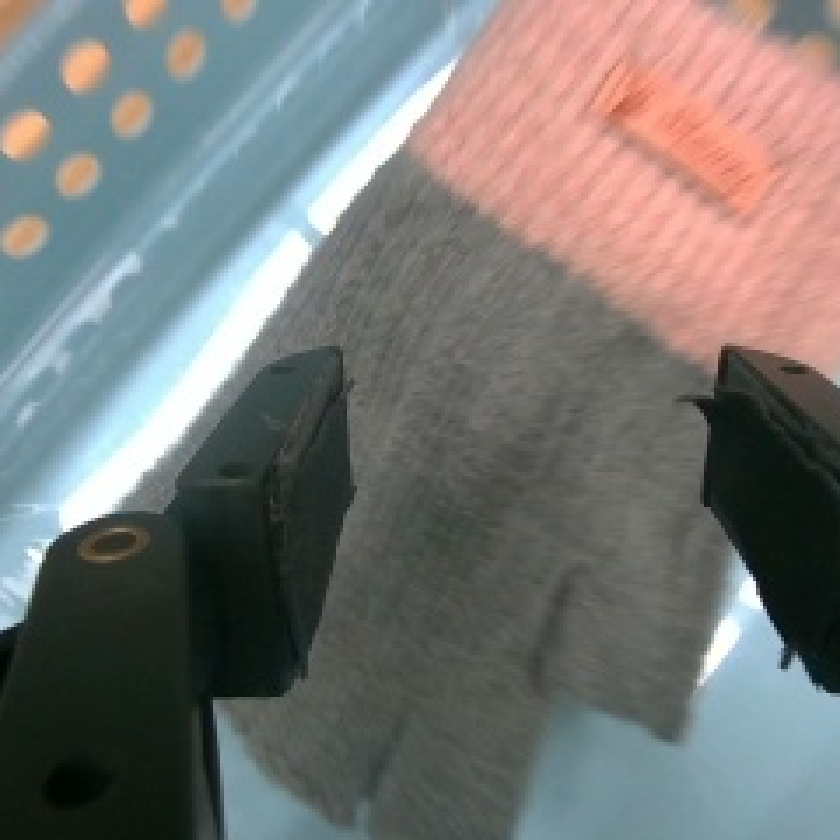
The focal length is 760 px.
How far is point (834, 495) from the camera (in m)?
0.075
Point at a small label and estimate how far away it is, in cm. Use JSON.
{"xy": [666, 120], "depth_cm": 15.4}
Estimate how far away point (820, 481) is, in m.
0.078
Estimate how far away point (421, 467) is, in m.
0.155
